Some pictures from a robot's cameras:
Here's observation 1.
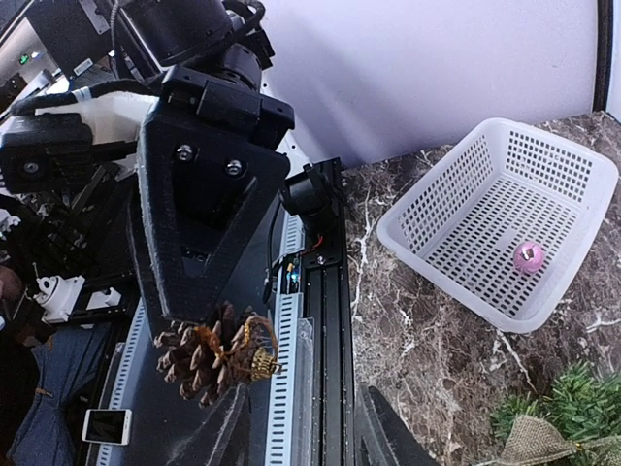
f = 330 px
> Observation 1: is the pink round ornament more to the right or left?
right
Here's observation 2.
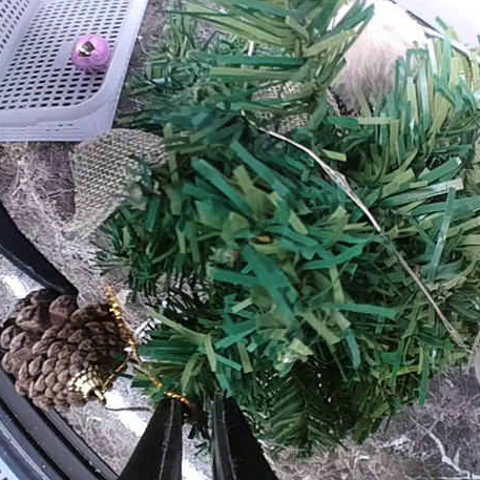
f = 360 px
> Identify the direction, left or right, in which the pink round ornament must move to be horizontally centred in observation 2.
right
